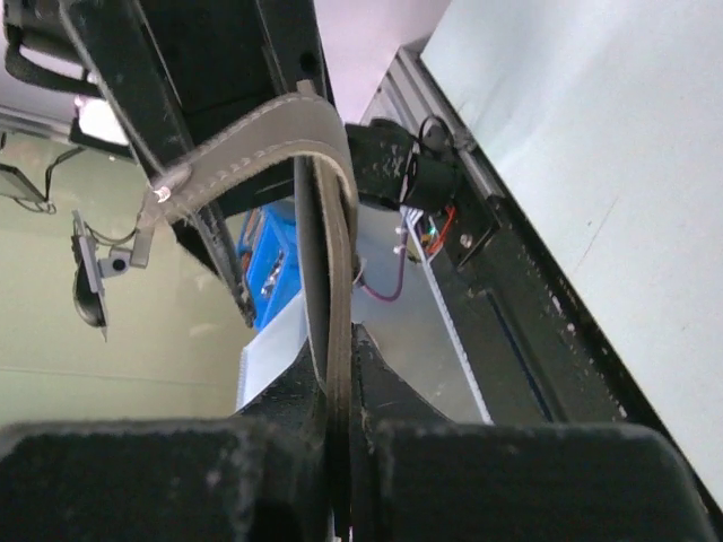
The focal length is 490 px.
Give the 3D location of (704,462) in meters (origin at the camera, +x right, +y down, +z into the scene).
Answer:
(0.213, 0.119, 0.307)

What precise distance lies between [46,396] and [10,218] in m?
0.670

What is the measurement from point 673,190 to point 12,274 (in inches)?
55.49

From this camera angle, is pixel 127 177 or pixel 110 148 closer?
pixel 110 148

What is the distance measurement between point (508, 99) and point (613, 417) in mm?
335

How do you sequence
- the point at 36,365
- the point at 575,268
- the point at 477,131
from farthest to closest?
the point at 36,365 → the point at 477,131 → the point at 575,268

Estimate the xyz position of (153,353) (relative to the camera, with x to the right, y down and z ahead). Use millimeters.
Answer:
(-659, 263, 1507)

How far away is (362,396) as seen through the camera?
87 mm

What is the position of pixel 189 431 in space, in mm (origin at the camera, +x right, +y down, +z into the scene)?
(-12, 11, 34)

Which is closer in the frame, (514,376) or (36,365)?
(514,376)

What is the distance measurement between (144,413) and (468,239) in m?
1.507

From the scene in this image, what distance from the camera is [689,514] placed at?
31 millimetres

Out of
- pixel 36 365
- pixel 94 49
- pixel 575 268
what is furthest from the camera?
pixel 36 365

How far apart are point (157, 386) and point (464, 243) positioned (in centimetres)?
138.2

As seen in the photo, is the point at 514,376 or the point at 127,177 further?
the point at 127,177

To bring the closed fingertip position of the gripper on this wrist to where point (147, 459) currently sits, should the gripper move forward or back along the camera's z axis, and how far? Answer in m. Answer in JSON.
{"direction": "back", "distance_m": 0.117}

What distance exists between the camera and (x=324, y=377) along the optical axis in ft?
0.311

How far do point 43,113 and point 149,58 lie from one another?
2.334ft

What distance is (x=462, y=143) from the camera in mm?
574

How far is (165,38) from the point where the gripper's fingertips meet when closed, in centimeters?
11.9

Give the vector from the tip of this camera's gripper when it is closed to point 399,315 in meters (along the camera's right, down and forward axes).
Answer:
(0.055, 0.040, 0.488)

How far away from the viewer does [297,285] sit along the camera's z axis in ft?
2.434

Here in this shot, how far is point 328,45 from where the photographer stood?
744 millimetres

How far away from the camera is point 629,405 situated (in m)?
0.358

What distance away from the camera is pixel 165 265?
1.358 m

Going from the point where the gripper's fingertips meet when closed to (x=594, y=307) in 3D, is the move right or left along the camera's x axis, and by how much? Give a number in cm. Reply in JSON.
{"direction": "right", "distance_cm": 19.1}

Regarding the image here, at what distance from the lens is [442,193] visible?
55.1 centimetres
